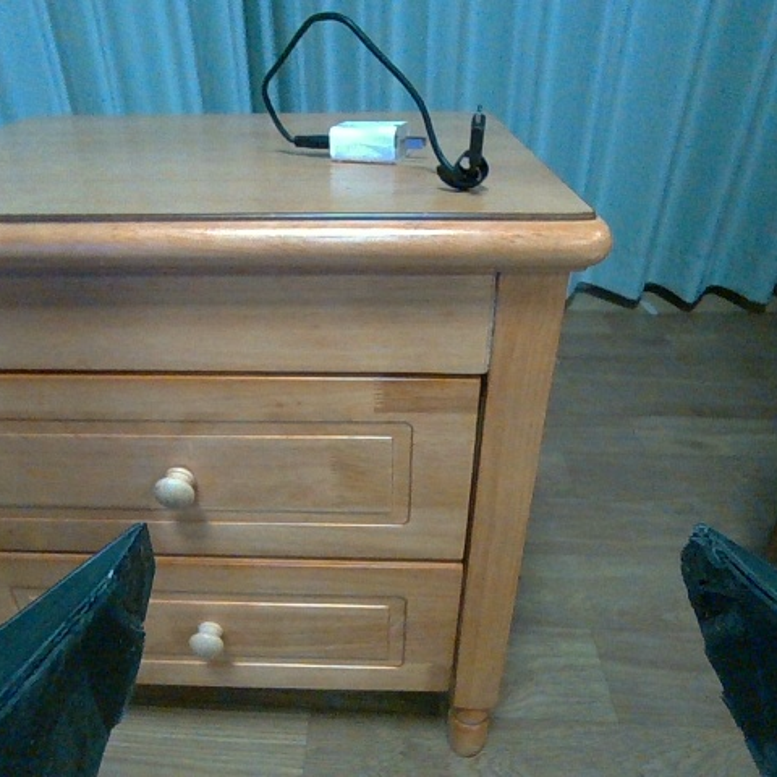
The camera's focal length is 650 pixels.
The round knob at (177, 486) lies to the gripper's left.
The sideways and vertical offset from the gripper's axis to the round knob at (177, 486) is 12.0cm left and 18.3cm down.
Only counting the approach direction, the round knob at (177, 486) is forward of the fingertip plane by 24.7cm.
